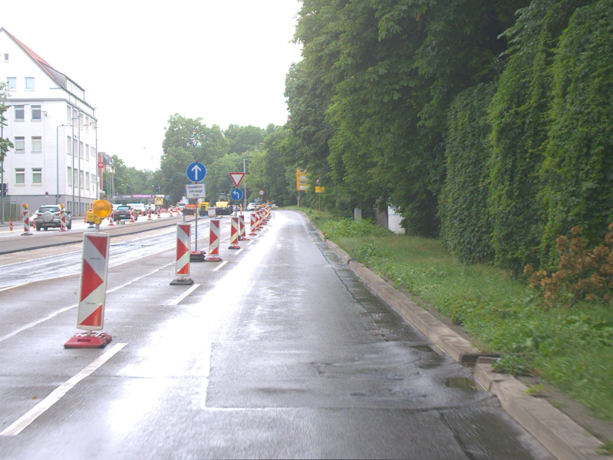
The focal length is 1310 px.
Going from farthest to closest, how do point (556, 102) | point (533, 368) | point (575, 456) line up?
1. point (556, 102)
2. point (533, 368)
3. point (575, 456)

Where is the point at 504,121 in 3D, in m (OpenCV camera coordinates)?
(3.49, -1.91, 23.22)

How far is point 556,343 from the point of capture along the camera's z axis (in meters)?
12.9

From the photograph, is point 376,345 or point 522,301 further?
point 522,301

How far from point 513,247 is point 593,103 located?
5575mm

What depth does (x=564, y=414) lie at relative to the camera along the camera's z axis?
352 inches

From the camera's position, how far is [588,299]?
1650 cm

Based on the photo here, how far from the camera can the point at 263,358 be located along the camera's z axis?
1319 cm

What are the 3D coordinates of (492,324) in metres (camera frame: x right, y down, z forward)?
(2.08, 1.04, 14.64)

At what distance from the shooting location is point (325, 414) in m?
9.81

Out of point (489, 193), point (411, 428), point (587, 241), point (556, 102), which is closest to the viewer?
point (411, 428)

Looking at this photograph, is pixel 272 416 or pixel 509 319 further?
pixel 509 319

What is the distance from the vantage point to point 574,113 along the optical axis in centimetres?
1864

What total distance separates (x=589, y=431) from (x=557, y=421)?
39cm

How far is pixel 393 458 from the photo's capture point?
8101mm

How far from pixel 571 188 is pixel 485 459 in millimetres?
10927

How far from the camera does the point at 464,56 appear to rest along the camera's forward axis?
30.5 metres

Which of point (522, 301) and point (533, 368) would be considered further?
point (522, 301)

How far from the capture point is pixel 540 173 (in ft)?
74.5

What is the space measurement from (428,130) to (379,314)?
52.5 ft

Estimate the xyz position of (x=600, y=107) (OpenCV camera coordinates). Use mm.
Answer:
(4018, -1664, 17966)

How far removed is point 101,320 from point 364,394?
15.5 ft

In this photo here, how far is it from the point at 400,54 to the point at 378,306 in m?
15.1
